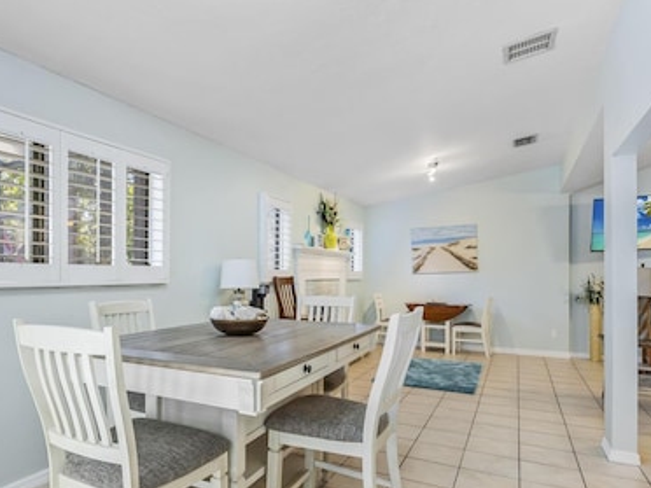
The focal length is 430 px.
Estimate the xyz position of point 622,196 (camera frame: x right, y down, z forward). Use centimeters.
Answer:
(180, -27, 297)

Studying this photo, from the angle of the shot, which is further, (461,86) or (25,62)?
(461,86)

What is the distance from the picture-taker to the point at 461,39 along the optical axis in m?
2.92

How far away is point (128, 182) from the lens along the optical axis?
281cm

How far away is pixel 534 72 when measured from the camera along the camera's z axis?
3.66 metres

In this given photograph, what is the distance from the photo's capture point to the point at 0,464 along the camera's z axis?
6.28 ft

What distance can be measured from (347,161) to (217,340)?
338cm

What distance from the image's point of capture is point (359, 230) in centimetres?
734

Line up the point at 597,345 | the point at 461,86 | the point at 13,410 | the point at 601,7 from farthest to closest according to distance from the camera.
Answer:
the point at 597,345 > the point at 461,86 > the point at 601,7 > the point at 13,410

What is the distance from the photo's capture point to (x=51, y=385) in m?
1.19

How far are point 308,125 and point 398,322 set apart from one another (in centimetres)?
255

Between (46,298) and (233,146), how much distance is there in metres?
2.21

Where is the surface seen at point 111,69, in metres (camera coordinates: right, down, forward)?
(-1.26, -1.01, 2.43)

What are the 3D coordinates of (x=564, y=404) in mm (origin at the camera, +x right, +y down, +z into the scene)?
(2106, 1481, 4076)

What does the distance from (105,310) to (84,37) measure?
4.62 feet

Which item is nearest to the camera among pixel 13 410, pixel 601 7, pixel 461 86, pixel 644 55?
pixel 13 410

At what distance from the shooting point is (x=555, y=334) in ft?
21.3

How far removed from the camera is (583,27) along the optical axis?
3122 mm

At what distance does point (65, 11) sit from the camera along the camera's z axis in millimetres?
1941

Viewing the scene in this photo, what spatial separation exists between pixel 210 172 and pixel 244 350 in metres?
2.32

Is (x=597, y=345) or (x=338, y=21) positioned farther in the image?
(x=597, y=345)

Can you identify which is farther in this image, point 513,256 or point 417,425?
point 513,256

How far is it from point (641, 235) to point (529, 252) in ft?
4.16
